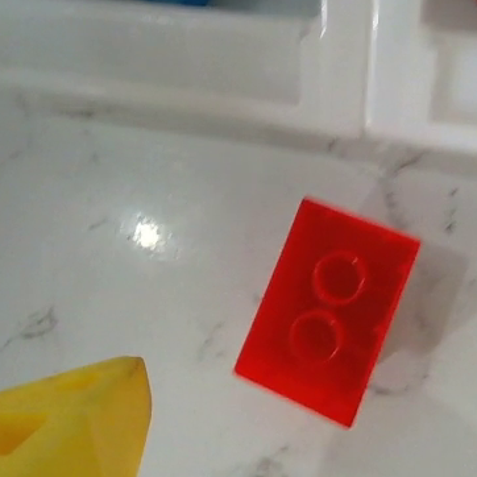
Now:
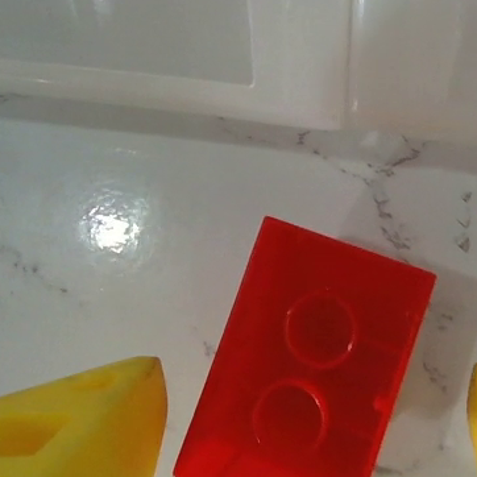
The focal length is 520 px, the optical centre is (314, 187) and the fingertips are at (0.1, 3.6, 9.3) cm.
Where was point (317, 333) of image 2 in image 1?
[336, 280]
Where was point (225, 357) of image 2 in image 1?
[271, 295]
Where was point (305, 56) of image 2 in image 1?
[335, 88]
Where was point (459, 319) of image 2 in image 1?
[443, 282]
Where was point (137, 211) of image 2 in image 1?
[207, 196]
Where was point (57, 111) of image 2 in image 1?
[149, 119]
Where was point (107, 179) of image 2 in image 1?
[186, 171]
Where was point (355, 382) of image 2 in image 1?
[360, 316]
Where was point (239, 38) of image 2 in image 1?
[291, 75]
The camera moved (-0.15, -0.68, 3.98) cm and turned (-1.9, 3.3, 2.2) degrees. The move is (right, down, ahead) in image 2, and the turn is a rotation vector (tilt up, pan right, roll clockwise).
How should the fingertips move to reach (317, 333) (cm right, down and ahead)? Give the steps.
Same point in image 1: (336, 280)
Lens distortion: small
With the camera's turn undone = (336, 280) rotated by (1.9, -3.3, -2.2) degrees = (309, 262)
Parallax in y = 262 - 333 = -71 px
Pixels from centre = 262 - 187 = 75 px
Depth = (focal length × move down - pixels from centre × move ahead) / parallax = (520 × (-0.68) - 75 × 3.98) / (-71) = (-353.6 - 298.5) / (-71) = -652.1 / (-71) = 9.2 cm
Right of the camera = (x - centre x) × depth / focal length = (317 - 314) × 9.2 / 520 = 0.1 cm
Down from the camera = (y - centre y) × depth / focal length = (333 - 187) × 9.2 / 520 = 2.6 cm
Offset = (right, down, depth) - fingertips = (0.1, 2.6, 9.2) - (0.1, 3.6, 9.3) = (0.0, -1.0, -0.1) cm
Would the fingertips close on that exact spot? yes
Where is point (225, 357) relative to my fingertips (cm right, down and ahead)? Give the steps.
Same point in image 1: (271, 295)
Lens distortion: small
With the camera's turn undone = (271, 295) rotated by (1.9, -3.3, -2.2) degrees = (245, 280)
Parallax in y = 280 - 357 = -77 px
Pixels from centre = 280 - 187 = 93 px
Depth = (focal length × move down - pixels from centre × move ahead) / parallax = (520 × (-0.68) - 93 × 3.98) / (-77) = (-353.6 - 370.14) / (-77) = -723.74 / (-77) = 9.4 cm
Right of the camera = (x - centre x) × depth / focal length = (225 - 314) × 9.4 / 520 = -1.6 cm
Down from the camera = (y - centre y) × depth / focal length = (357 - 187) × 9.4 / 520 = 3.1 cm
Offset = (right, down, depth) - fingertips = (-1.6, 3.1, 9.4) - (0.1, 3.6, 9.3) = (-1.7, -0.5, 0.1) cm
Would the fingertips close on that exact spot? yes
